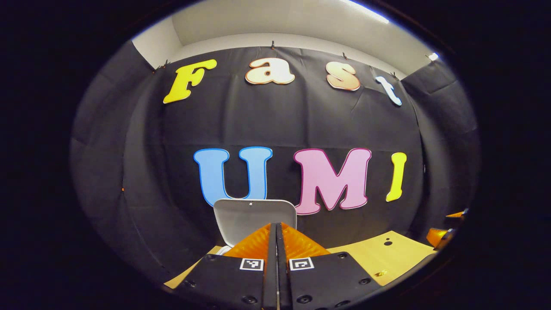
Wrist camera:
distance from camera to the surface at (202, 179):
50.6 cm
the surface at (314, 90) z distance from camera:
53.6 cm
the surface at (273, 131) depth estimate:
53.5 cm
the surface at (374, 159) distance from lens:
51.1 cm
distance from camera to the surface at (242, 76):
54.2 cm
3D dist the surface at (242, 76) to the surface at (202, 179):
56.5 cm
viewer distance to the surface at (183, 87):
50.5 cm
real distance the surface at (314, 90) to the surface at (369, 173):
49.2 cm
